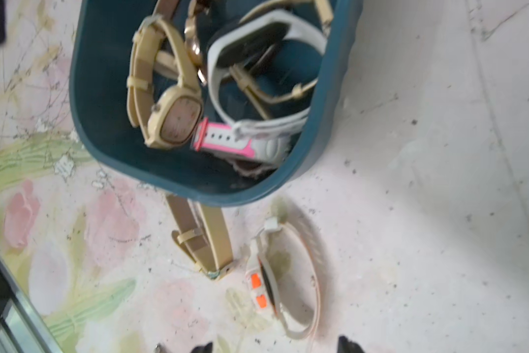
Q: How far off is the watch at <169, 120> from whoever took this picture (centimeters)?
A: 18 centimeters
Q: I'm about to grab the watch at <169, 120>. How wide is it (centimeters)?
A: 4 centimeters
